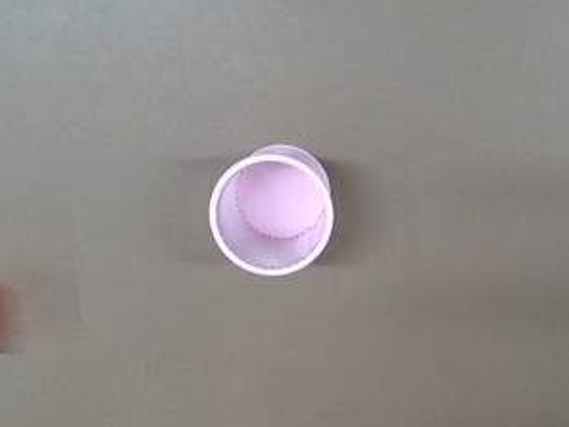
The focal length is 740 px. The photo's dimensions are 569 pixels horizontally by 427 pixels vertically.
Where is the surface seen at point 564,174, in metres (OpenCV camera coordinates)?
(0.238, -0.033, 0.611)

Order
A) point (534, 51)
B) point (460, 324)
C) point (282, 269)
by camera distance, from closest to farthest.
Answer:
point (282, 269), point (534, 51), point (460, 324)

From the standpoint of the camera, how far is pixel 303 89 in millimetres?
613

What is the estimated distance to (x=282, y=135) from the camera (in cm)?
62.1

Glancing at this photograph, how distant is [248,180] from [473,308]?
0.746ft

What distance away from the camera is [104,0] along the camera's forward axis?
24.04 inches

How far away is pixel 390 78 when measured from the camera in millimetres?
606

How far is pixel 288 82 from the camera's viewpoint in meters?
0.612

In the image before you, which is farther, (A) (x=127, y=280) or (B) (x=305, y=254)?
(A) (x=127, y=280)

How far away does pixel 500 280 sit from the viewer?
24.87 inches

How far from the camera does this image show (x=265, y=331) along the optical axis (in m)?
0.656

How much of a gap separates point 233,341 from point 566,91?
35.8 cm

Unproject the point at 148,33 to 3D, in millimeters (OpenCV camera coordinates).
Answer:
(-109, -145, 613)

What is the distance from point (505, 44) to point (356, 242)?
205 mm

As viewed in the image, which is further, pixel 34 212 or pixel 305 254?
pixel 34 212

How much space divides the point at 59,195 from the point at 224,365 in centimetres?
20.7

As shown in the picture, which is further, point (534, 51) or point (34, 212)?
point (34, 212)

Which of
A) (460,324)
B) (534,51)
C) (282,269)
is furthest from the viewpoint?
(460,324)

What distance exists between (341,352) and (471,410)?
134 millimetres

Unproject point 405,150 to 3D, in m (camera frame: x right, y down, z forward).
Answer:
(0.102, -0.053, 0.616)

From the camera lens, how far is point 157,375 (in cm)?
67.1

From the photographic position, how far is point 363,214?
62.9 centimetres

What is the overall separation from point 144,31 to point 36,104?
0.362 feet
